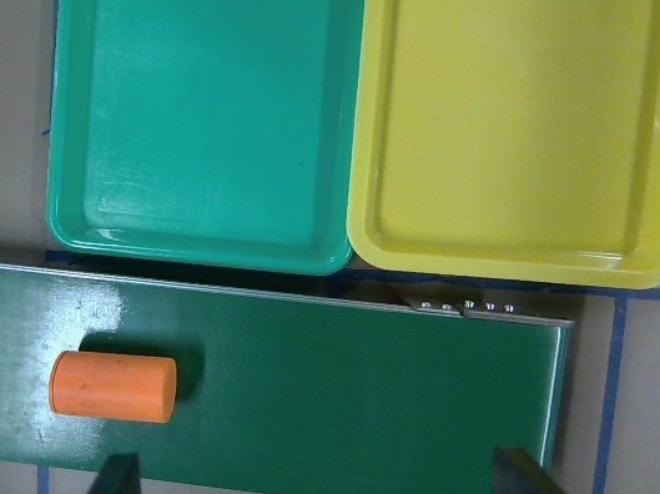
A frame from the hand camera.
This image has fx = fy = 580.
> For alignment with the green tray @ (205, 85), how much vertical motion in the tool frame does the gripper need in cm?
Up: 16.1 cm.
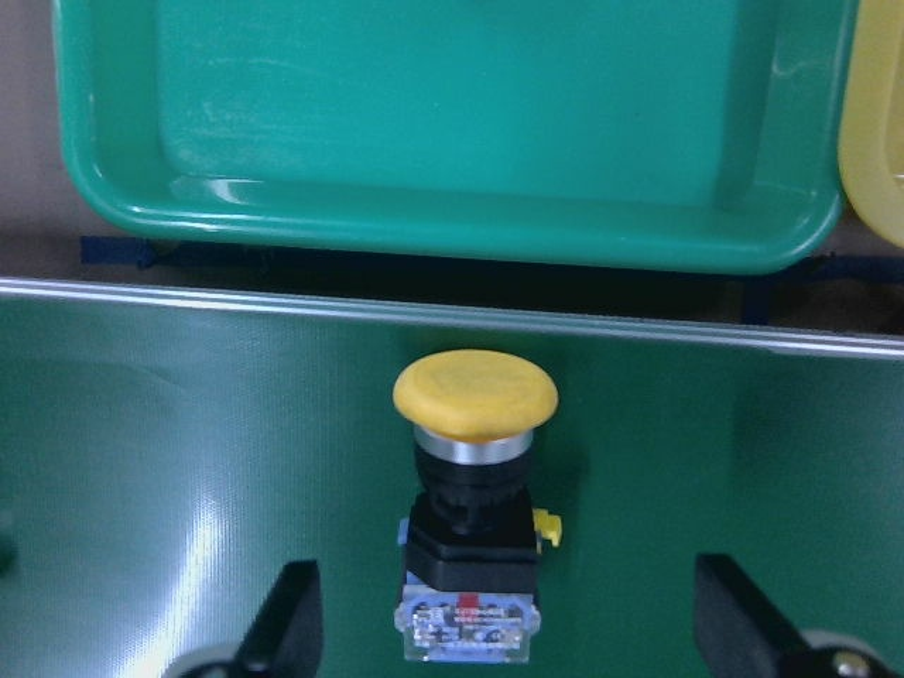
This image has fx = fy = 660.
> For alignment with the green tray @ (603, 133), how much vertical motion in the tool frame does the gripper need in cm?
Up: 12.1 cm.
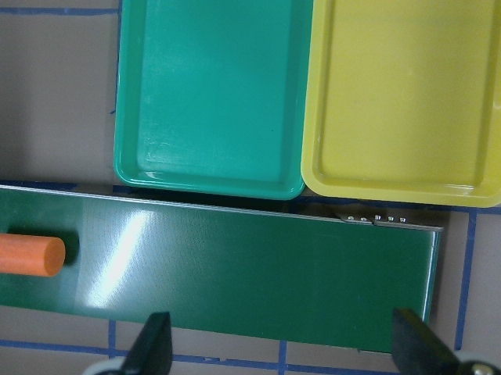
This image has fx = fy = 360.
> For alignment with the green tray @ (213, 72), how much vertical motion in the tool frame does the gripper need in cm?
Up: 17.4 cm.
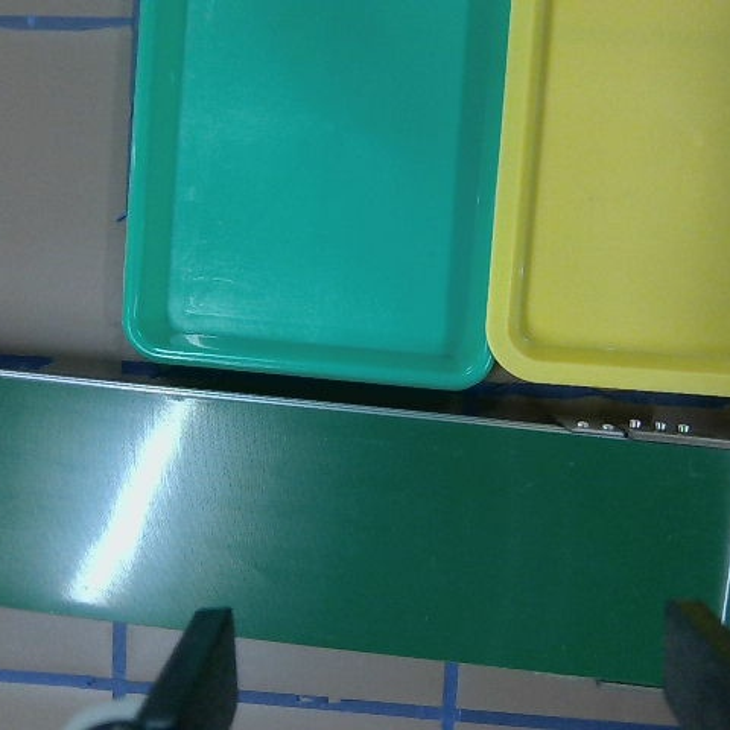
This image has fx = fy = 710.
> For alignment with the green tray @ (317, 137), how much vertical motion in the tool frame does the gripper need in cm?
Up: 17.6 cm.
